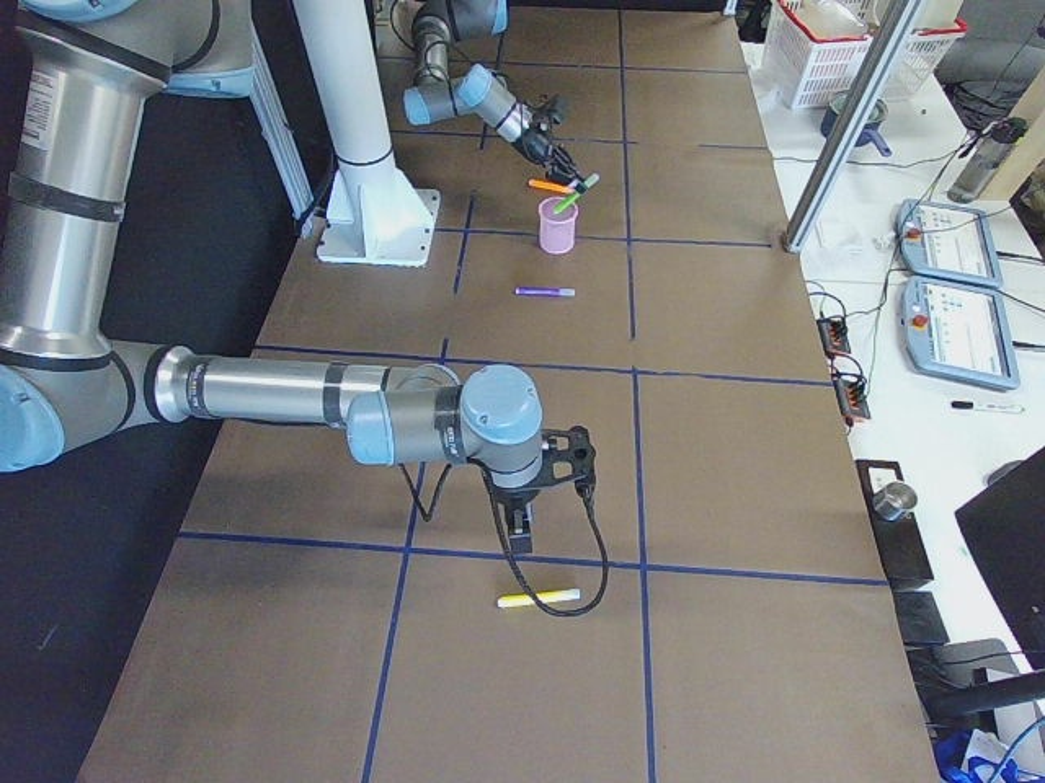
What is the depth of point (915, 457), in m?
1.25
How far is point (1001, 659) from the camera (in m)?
1.01
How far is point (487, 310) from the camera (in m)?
1.34
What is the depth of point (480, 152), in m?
1.67
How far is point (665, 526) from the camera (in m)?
1.05
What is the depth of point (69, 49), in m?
0.51
